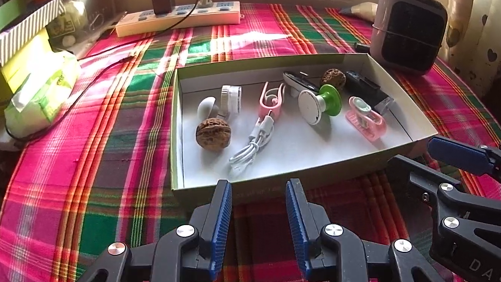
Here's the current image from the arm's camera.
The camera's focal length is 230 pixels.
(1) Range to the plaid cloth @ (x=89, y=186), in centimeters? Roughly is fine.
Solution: about 17cm
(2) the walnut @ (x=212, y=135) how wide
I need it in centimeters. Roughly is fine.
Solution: about 3cm
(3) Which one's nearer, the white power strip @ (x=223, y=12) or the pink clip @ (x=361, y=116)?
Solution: the pink clip
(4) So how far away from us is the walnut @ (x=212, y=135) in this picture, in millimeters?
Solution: about 185mm
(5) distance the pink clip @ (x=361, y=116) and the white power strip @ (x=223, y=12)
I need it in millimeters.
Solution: about 309mm
